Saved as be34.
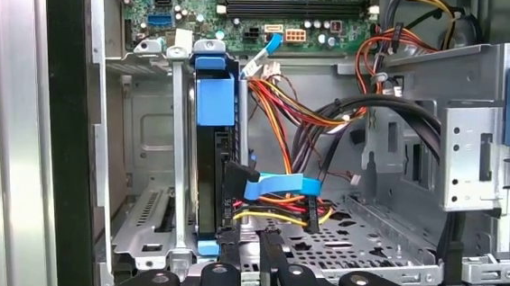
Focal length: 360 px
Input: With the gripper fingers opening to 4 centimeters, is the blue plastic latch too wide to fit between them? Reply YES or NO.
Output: NO
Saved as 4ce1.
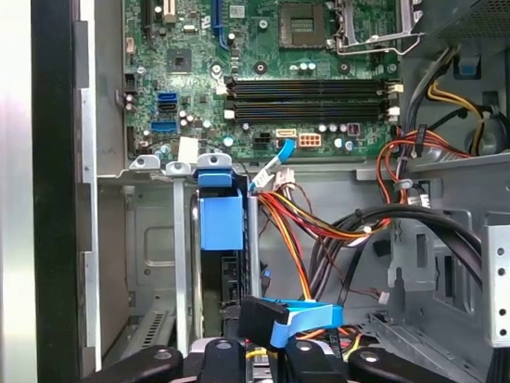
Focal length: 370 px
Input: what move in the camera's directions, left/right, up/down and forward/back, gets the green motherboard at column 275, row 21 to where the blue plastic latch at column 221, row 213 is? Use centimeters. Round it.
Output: 5 centimeters left, then 16 centimeters down, then 14 centimeters back
